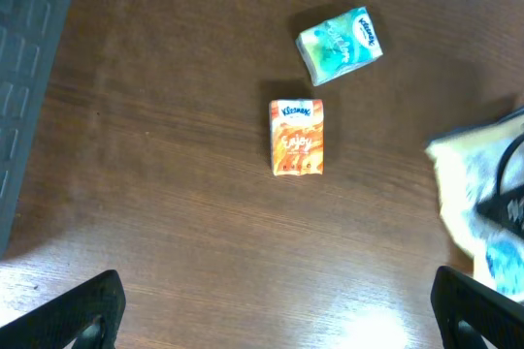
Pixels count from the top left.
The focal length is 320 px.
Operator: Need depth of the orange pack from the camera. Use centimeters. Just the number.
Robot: 31
